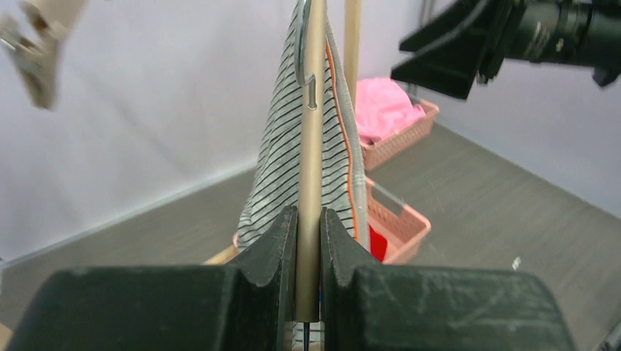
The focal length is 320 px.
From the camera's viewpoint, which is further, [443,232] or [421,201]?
[421,201]

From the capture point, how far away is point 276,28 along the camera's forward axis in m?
0.70

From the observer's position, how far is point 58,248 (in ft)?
2.12

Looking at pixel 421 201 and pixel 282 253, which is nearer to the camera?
pixel 282 253

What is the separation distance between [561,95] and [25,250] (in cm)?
121.3

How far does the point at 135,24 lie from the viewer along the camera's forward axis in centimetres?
55.3

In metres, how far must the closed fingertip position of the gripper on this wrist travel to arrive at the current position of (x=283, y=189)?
0.03

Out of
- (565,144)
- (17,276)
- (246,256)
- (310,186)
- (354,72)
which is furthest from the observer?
(565,144)

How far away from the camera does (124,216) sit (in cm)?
71.3

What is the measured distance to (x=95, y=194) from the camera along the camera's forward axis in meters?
0.67

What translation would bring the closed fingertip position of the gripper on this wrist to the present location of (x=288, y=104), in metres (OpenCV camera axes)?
(-0.010, -0.058, 0.024)

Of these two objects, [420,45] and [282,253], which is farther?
[420,45]

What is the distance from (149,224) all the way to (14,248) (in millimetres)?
256

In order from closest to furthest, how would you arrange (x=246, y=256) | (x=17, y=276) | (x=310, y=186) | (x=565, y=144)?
(x=246, y=256)
(x=310, y=186)
(x=17, y=276)
(x=565, y=144)

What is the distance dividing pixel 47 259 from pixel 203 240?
1.010ft

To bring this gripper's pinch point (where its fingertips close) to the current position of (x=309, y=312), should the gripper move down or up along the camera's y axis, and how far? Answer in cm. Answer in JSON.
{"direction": "down", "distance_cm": 3.0}

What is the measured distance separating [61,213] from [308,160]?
0.73 m

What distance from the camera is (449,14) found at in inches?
13.69

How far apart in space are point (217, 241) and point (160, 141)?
0.26 metres

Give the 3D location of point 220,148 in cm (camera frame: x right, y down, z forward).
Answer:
(-22.1, -7.3, 78.2)

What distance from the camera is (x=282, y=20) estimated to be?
2.297 feet

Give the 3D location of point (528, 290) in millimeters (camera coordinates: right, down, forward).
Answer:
(23, 12, 33)

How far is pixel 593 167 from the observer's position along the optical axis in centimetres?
71.5

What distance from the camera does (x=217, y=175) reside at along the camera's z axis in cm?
81.1

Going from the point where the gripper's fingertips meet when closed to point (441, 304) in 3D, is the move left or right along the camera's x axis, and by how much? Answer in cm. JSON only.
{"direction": "right", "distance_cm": 1.6}

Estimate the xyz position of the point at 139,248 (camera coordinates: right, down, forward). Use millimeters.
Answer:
(-348, 146, 640)

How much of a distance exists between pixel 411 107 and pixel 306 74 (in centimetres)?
78.8
